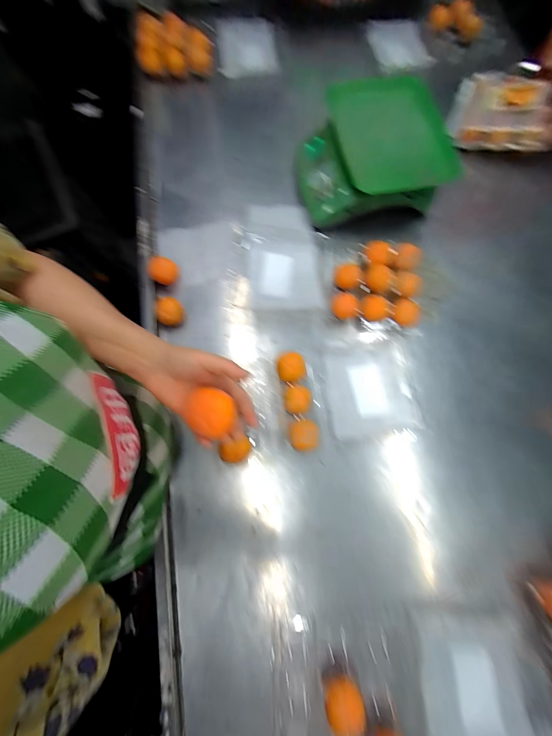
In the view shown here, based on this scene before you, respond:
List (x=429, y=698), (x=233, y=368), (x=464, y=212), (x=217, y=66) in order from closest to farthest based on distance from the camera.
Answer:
(x=233, y=368), (x=429, y=698), (x=464, y=212), (x=217, y=66)

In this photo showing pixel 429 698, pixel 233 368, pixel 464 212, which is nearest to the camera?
pixel 233 368

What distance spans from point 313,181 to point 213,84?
0.46 meters

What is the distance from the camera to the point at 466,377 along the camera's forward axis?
20.68 inches

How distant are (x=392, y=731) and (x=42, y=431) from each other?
60.2 cm

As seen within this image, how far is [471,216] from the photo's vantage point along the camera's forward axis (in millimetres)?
620

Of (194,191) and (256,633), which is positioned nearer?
(256,633)

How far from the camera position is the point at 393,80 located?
1.888 ft

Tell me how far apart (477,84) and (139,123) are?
851mm

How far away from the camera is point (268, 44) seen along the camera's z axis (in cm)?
73.4

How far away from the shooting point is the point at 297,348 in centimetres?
51.9

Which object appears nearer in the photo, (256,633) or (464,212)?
(256,633)

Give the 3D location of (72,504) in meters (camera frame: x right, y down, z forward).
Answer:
(-0.149, 0.100, 0.188)

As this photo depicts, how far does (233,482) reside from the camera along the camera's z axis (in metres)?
0.48

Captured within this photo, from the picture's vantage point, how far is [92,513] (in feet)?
0.67

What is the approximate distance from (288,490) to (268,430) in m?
0.11

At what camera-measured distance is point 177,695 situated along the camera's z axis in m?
0.38

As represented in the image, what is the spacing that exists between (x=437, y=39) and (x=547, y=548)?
1385 mm

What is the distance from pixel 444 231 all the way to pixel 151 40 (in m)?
0.94

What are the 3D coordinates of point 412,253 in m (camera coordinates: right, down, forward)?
(0.287, -0.241, 0.539)

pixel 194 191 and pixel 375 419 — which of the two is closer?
pixel 375 419

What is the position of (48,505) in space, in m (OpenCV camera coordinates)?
(-0.155, 0.094, 0.175)

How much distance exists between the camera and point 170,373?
28.8 cm
